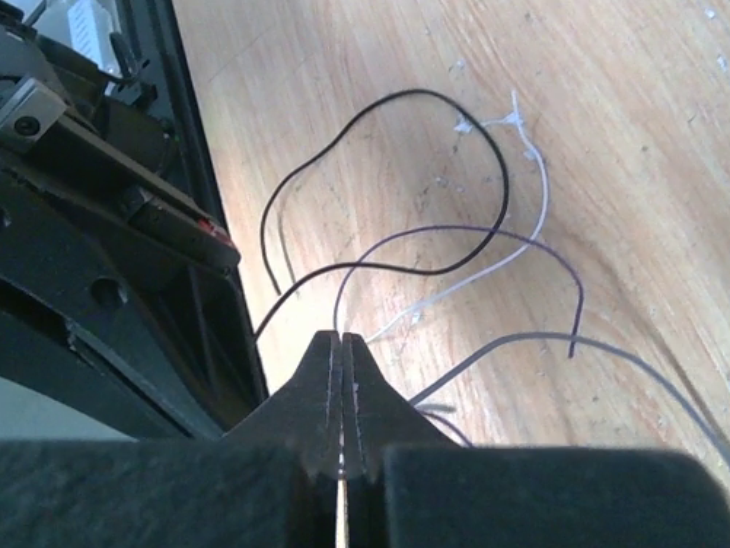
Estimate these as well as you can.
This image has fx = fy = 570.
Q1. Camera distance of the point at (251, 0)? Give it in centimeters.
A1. roughly 44.7 cm

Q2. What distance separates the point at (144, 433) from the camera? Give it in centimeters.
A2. roughly 16.4 cm

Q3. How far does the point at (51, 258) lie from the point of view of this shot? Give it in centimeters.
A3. roughly 14.3 cm

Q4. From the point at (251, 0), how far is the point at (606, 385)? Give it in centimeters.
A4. roughly 38.1 cm

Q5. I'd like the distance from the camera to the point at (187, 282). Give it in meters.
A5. roughly 0.190 m

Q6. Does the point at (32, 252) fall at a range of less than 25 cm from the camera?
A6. yes

